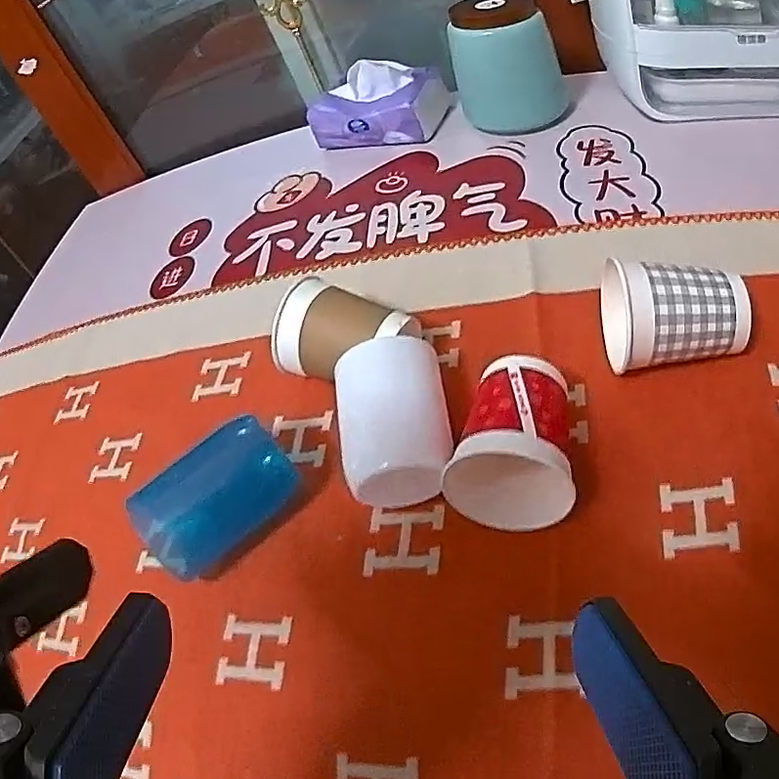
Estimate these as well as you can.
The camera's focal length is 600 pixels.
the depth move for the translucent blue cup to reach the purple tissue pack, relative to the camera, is farther
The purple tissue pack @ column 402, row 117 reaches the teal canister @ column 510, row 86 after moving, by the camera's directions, 0.105 meters right, 0.005 meters up and 0.066 meters back.
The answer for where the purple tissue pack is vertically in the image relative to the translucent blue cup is up.
